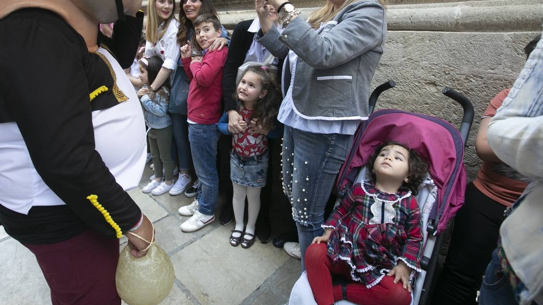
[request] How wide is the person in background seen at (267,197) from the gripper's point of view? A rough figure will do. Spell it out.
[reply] thirty-seven centimetres
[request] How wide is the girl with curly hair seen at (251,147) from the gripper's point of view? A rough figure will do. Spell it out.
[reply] thirty centimetres
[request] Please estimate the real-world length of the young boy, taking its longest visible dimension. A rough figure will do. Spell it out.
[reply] one hundred forty-two centimetres
